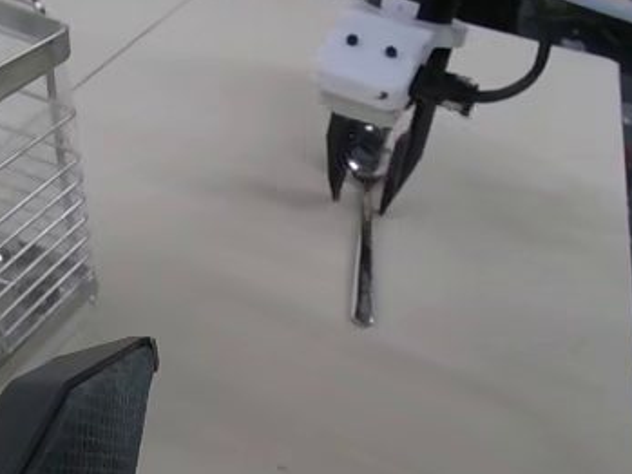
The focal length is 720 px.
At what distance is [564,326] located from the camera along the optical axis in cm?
38.5

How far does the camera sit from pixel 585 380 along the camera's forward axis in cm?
35.5

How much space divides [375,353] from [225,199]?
13.9 cm

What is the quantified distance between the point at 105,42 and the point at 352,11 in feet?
0.875

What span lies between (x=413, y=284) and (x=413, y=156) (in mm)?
77

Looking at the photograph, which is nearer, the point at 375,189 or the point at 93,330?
the point at 93,330

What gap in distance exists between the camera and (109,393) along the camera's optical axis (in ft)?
0.272

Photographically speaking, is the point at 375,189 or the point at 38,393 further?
the point at 375,189

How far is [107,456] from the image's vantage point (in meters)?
0.081

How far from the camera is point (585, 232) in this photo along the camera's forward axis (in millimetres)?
458

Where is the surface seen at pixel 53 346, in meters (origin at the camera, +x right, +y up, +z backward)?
(-0.120, -0.050, -0.327)

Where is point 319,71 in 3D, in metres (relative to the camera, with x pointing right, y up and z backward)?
(0.002, 0.080, -0.358)

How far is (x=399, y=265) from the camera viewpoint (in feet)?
1.336

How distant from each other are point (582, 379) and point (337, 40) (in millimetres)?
209

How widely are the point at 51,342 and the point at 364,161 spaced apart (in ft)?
0.675

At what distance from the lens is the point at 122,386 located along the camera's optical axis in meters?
0.088

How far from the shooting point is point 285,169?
1.510 feet

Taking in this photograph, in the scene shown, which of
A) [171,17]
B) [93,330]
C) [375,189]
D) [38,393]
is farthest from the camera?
[171,17]

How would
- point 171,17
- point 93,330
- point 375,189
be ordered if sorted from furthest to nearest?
1. point 171,17
2. point 375,189
3. point 93,330

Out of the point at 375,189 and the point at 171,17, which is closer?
the point at 375,189

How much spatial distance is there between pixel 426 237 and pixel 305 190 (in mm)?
80

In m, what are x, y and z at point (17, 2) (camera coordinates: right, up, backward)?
(-0.106, 0.083, -0.266)

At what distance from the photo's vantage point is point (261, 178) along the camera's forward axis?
45.0 cm
